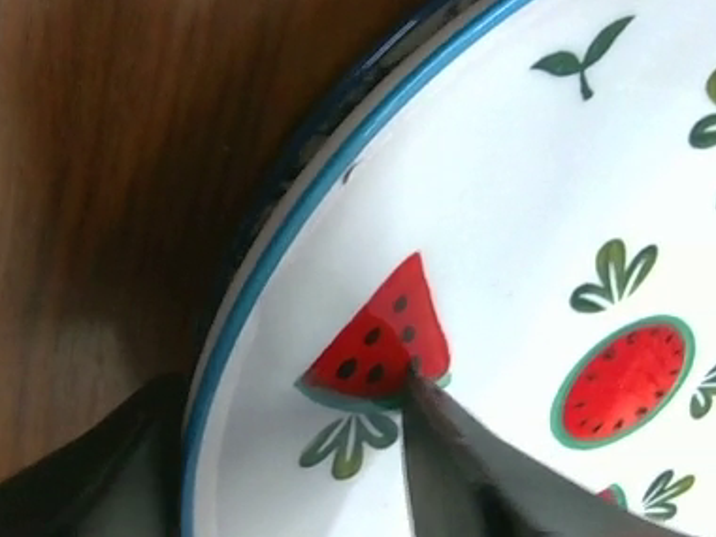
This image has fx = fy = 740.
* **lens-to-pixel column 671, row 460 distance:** 20.7 cm
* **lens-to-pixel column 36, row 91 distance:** 13.1 cm
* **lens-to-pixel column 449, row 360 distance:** 15.5 cm
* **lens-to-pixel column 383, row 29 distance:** 15.3 cm
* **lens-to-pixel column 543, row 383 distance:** 17.2 cm
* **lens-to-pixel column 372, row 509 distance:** 16.3 cm
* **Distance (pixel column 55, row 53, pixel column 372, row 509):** 11.3 cm
